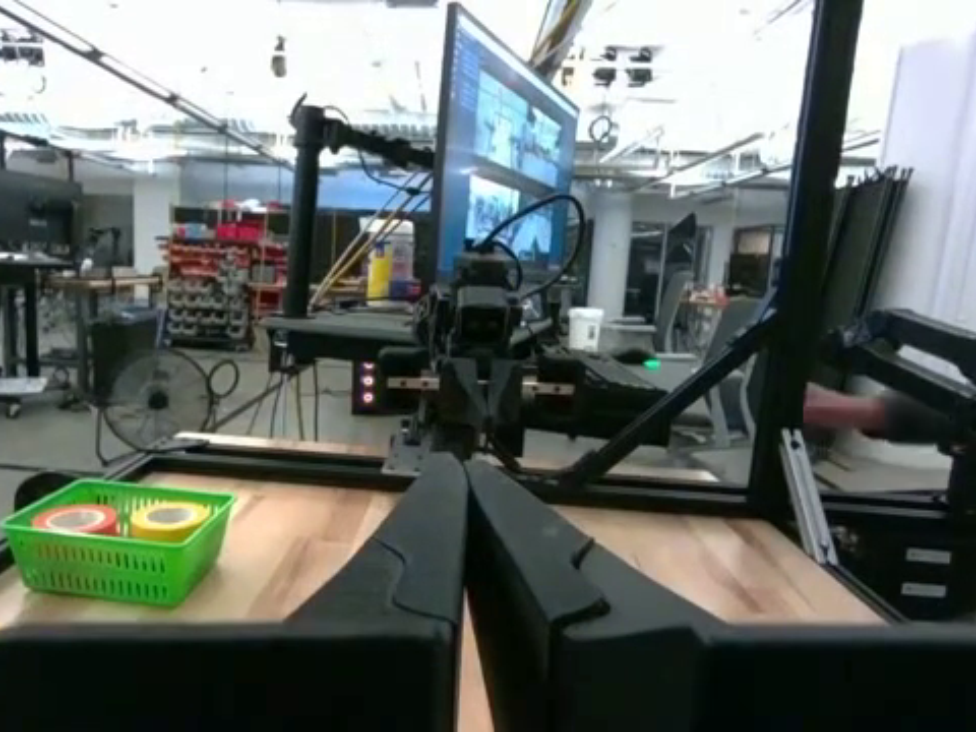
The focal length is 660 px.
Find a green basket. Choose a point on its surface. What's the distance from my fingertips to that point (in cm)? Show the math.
Where the fingertips would meet: pixel (463, 487), depth ≈ 11.0 cm
Green basket: pixel (123, 547), depth ≈ 42.8 cm
Ahead = object depth - fingertip depth = 42.8 - 11.0 = 31.8 cm
Right of the fingertips ≈ -19.2 cm
Down from the fingertips ≈ 9.6 cm
Straight-line distance = sqrt(ahead^2 + right^2 + down^2) = sqrt(31.8^2 + (-19.2)^2 + 9.6^2) = 38.4 cm
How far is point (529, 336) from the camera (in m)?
0.61
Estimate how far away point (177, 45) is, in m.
3.98
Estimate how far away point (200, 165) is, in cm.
424.8
